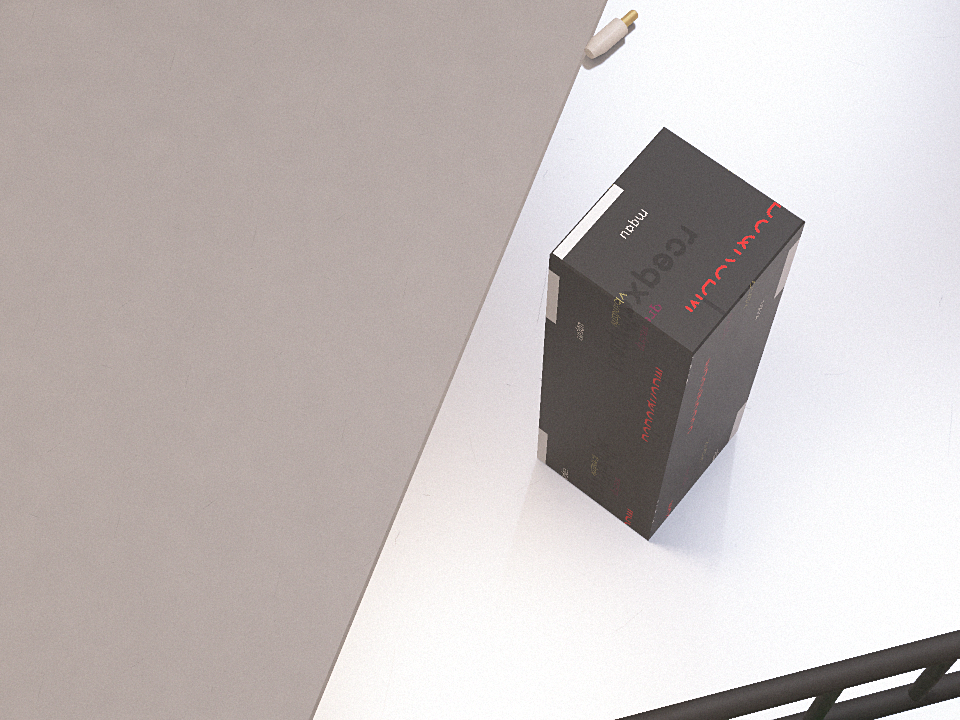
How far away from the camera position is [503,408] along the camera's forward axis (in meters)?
0.855

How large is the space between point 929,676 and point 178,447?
1.067 m

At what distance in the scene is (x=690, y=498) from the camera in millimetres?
837

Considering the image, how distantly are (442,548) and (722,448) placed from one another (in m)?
0.135

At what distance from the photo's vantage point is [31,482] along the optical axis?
1.700m

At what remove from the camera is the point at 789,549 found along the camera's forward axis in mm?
827

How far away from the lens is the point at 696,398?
0.703 m

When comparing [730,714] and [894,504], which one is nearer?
[730,714]

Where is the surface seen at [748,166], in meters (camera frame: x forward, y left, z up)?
(0.907, -0.131, 0.095)

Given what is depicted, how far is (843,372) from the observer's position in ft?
2.828

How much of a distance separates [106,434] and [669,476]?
1.045m

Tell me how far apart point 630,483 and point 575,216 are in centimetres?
16.5

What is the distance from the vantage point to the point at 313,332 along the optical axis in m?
1.761

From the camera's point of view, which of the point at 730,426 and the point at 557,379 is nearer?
the point at 557,379

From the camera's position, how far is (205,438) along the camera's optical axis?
1.717 m

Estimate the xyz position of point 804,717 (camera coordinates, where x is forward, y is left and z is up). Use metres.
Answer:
(0.778, -0.136, -0.150)

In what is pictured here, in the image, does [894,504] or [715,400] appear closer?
[715,400]
